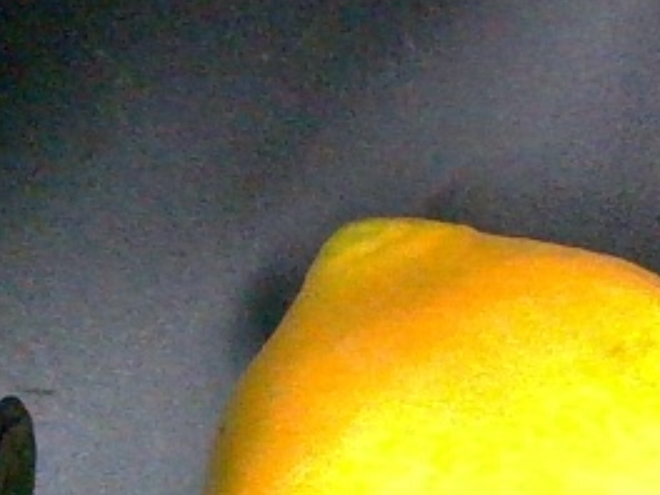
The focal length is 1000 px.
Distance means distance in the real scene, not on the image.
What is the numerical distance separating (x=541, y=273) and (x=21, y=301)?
0.077 meters

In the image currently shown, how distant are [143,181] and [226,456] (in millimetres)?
55

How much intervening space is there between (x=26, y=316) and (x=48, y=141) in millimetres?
24

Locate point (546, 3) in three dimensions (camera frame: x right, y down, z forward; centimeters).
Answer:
(2.8, -3.1, 12.5)

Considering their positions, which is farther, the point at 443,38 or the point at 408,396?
the point at 443,38

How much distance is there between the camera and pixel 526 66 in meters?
0.126

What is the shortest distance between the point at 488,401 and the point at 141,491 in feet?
0.237

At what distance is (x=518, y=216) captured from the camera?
0.126m

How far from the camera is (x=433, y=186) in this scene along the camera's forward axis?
0.128 m

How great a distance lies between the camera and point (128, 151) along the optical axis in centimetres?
13.3

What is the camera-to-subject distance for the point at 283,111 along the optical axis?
130 mm

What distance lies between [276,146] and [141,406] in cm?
3.9

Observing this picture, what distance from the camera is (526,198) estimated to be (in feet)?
0.414

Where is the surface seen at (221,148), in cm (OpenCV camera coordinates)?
(-1.4, -1.3, 13.1)

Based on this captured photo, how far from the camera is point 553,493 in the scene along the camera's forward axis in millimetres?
74

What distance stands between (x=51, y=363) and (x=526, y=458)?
0.079 meters

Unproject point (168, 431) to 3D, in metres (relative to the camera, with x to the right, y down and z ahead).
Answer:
(-0.022, 0.025, 0.135)

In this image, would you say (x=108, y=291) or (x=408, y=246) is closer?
(x=408, y=246)

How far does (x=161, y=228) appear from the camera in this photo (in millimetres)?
132

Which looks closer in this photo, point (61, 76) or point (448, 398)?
point (448, 398)

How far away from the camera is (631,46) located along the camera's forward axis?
0.124 m
